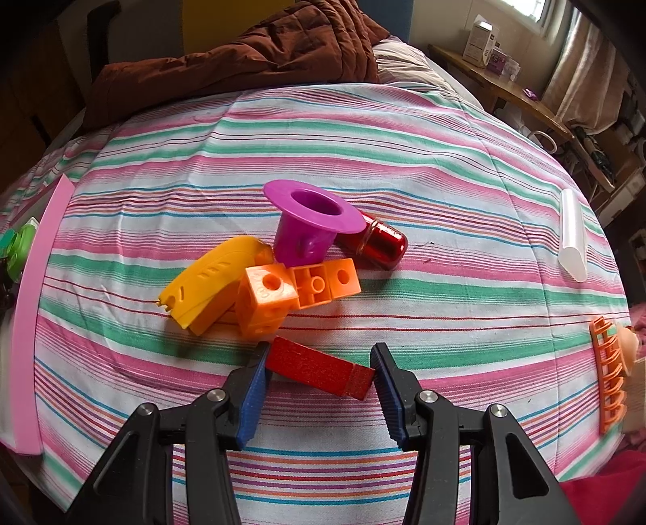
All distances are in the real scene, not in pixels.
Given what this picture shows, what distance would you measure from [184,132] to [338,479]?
0.335 m

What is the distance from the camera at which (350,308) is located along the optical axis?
0.465 ft

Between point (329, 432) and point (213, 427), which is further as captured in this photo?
point (329, 432)

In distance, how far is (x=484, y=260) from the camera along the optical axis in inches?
6.43

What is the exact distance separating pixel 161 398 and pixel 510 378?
0.222m

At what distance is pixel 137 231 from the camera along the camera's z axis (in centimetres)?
15.5

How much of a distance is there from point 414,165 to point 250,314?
0.193m

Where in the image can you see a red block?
(319, 370)

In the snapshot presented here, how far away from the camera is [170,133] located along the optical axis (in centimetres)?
21.1

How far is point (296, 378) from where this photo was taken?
102 mm

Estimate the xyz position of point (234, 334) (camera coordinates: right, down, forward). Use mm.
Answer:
(-48, 30, 131)

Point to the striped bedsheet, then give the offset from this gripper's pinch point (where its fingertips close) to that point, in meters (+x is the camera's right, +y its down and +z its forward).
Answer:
[444, 162], offset (0.124, -0.157, 0.078)

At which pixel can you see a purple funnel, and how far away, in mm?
(309, 222), 104 mm

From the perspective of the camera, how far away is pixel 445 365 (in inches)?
5.07

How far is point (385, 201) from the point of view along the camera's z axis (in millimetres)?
176

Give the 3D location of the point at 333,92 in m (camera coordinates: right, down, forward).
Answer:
(0.015, -0.236, 0.243)

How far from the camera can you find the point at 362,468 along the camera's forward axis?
4.03 inches

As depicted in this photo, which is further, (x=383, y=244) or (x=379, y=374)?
(x=383, y=244)

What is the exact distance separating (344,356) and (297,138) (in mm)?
196

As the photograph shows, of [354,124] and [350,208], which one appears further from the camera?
[354,124]

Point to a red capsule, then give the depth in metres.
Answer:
[378,242], 0.138 metres
